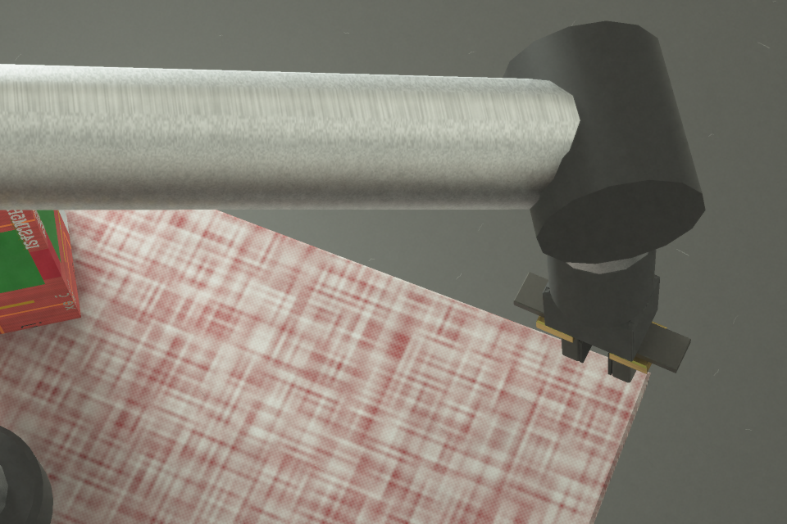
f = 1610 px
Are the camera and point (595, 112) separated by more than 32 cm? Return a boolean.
true

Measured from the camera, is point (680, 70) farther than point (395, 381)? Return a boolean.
true

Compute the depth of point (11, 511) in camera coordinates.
90.7 cm or so.

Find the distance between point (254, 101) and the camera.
Somewhere near 60.0 cm.

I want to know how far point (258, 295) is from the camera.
Close to 100.2 cm.

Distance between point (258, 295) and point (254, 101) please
That's roughly 41.0 cm.

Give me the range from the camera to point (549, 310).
Around 81.6 cm.

